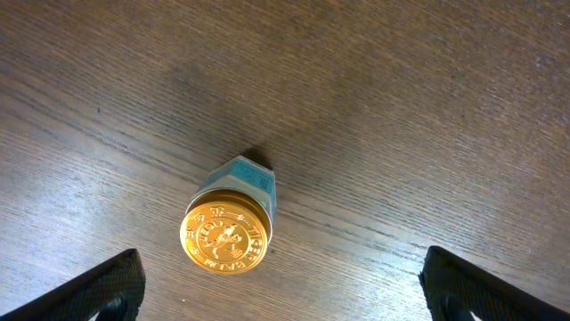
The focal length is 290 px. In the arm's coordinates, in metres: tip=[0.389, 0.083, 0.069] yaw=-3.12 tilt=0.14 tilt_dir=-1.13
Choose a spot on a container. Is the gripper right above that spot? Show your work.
Container: pixel (226, 227)
Spot straight below the gripper: (291, 175)
Error right in the picture ≈ -0.026 m
Error up in the picture ≈ -0.003 m
Picture right, in the arm's axes = (cos(yaw), sin(yaw)) = (cos(-3.12), sin(-3.12)) = (-1.000, -0.022)
Picture up, in the arm's axes = (-sin(yaw), cos(yaw)) = (0.022, -1.000)
Move = error right × picture right + error up × picture up = -0.026 × (-1.000, -0.022) + (-0.003) × (0.022, -1.000) = (0.026, 0.004) m
Goal = tip + move = (0.389, 0.083) + (0.026, 0.004) = (0.415, 0.087) m
Distance to move = √(0.026² + 0.004²) = 0.026 m
Lined up (within 0.02 m)? 0.026 ≥ 0.02, so no
